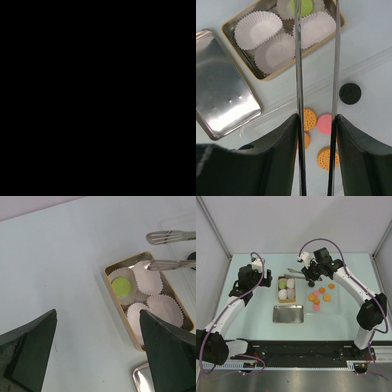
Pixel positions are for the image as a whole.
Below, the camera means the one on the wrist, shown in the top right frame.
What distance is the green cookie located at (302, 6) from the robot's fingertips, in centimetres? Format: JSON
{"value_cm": 25.4}
